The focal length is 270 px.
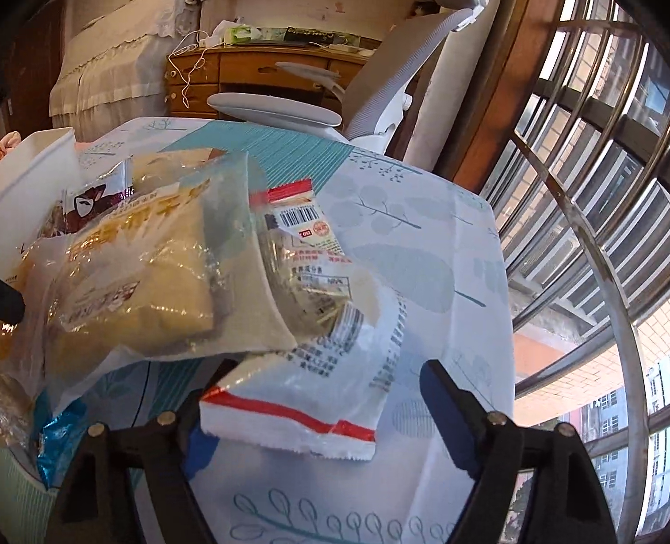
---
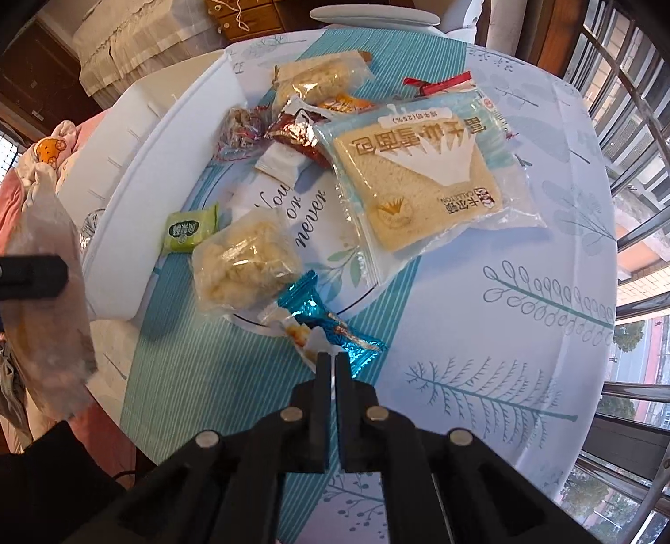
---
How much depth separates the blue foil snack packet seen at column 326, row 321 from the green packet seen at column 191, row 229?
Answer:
by 1.7 in
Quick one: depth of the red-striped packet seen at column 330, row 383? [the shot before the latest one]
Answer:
Approximately 3.4 in.
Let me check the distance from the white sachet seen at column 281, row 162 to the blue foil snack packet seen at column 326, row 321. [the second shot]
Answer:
Around 5.7 in, point to point.
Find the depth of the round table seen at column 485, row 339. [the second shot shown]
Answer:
It's roughly 6.8 in from the lens.
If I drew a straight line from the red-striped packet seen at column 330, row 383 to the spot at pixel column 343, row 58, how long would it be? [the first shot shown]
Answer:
That's roughly 41.3 in.
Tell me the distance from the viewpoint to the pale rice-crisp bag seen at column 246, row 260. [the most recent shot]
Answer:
That's 7.3 in.
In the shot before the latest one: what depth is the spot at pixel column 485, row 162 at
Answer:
That's 25.0 in.
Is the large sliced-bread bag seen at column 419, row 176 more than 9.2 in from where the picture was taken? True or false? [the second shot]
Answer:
False.
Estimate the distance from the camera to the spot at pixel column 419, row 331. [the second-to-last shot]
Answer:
Roughly 6.9 in from the viewpoint.
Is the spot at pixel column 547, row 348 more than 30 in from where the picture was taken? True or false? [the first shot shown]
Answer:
True.
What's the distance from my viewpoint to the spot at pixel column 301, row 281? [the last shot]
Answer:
Estimated at 7.3 in.
